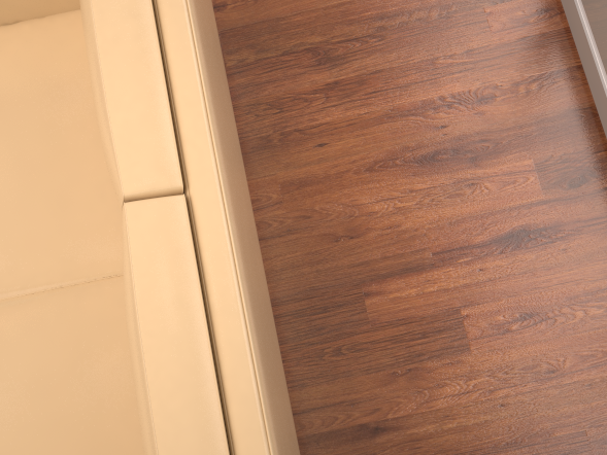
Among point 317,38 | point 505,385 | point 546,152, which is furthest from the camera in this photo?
point 317,38

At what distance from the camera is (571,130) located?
2.61 m

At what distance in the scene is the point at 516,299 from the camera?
246cm

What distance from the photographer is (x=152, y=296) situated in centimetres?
167

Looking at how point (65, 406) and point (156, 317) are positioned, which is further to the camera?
point (65, 406)

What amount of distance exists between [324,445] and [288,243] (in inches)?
22.4

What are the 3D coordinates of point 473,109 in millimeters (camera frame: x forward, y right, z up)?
(2648, 485, 336)

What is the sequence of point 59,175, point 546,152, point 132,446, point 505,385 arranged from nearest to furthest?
point 132,446
point 59,175
point 505,385
point 546,152

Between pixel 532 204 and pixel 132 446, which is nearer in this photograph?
pixel 132 446

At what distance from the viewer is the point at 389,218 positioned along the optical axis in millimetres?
2565

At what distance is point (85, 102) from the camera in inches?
90.5

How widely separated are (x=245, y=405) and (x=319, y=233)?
3.26 ft

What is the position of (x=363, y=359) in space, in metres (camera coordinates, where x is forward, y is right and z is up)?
(2.45, 0.16, -0.36)

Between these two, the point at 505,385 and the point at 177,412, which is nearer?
the point at 177,412

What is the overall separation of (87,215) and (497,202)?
1.12 metres

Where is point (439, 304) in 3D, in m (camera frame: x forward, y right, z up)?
(2.48, 0.37, -0.21)

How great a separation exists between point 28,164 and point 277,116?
0.78 metres

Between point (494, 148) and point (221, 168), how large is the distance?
3.52 ft

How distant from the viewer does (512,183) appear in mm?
2570

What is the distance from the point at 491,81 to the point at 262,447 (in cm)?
147

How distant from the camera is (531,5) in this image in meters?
2.74

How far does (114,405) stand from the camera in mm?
2043

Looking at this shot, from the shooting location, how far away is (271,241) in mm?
2570
